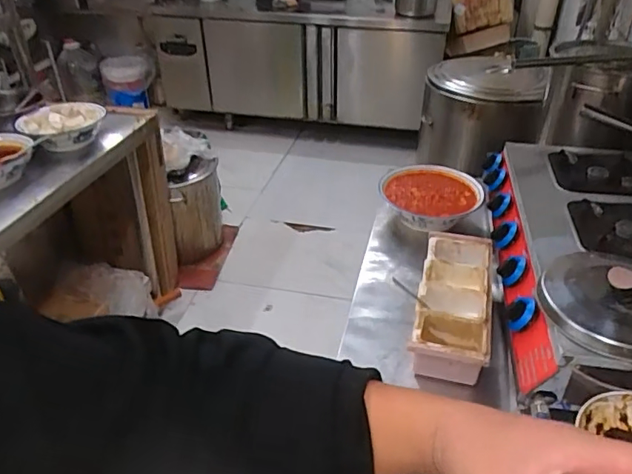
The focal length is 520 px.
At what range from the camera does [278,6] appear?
2511 mm

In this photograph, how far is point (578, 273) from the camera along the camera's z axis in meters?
0.770

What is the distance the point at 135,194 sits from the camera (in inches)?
68.94

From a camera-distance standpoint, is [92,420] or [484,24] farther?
[484,24]

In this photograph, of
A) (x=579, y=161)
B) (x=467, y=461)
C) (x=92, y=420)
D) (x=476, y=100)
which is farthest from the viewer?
(x=476, y=100)

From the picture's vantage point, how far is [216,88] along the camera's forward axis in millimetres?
2800

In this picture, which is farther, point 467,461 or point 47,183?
point 47,183

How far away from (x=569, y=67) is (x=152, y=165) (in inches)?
50.41

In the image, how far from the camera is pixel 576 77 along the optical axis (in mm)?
1185

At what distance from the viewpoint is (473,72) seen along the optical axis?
1.788 meters

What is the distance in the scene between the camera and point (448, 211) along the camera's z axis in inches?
41.32

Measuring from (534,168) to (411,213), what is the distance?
50.9 cm

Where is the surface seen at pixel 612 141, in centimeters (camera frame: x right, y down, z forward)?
(71.9, -23.1, 122.3)

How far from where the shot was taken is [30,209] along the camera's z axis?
1.188 m

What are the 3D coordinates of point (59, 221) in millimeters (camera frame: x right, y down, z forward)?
(-823, -51, 1702)

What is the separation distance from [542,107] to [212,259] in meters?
1.403

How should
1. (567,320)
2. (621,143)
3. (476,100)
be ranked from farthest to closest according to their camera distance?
(476,100), (621,143), (567,320)

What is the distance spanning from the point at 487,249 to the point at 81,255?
52.92 inches

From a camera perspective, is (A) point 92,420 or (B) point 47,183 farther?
(B) point 47,183

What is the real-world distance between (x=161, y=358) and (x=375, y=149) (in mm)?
2619

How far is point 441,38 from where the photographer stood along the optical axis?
7.505 feet

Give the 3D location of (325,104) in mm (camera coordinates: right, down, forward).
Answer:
(54, -705, 2756)

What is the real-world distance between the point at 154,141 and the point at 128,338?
4.826 ft
